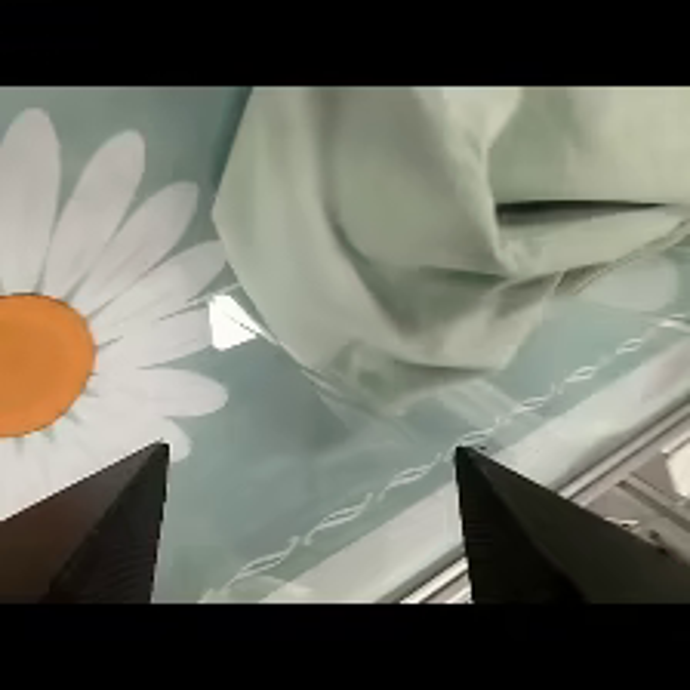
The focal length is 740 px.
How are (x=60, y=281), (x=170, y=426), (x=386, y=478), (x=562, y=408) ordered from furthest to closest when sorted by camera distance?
(x=562, y=408)
(x=386, y=478)
(x=170, y=426)
(x=60, y=281)

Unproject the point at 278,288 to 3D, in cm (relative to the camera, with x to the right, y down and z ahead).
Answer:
(-1.2, -2.0, 21.5)

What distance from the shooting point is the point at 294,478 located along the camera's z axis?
0.26 metres

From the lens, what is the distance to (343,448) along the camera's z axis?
0.864ft

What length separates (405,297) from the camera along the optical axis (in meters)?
0.23

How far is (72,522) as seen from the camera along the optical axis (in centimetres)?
8.7

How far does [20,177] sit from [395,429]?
0.535 feet

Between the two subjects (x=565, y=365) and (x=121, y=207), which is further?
(x=565, y=365)

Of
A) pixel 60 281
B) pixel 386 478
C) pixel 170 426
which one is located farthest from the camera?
pixel 386 478

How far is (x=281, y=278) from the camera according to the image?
214 millimetres

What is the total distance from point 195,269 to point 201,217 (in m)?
0.01

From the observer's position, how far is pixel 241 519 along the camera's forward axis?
0.812ft

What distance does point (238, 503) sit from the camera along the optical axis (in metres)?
0.24

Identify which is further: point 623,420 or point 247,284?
point 623,420

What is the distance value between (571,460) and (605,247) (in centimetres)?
19.3

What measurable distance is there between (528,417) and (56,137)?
0.24m

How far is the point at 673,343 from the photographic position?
38.8 cm

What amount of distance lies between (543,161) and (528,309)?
2.09 inches

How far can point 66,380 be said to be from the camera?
18.7cm

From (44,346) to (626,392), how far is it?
304 mm

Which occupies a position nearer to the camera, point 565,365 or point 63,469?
point 63,469

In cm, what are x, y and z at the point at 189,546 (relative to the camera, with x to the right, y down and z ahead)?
(-4.2, 6.1, 23.8)

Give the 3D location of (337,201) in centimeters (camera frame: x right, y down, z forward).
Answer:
(0.4, -4.3, 20.6)
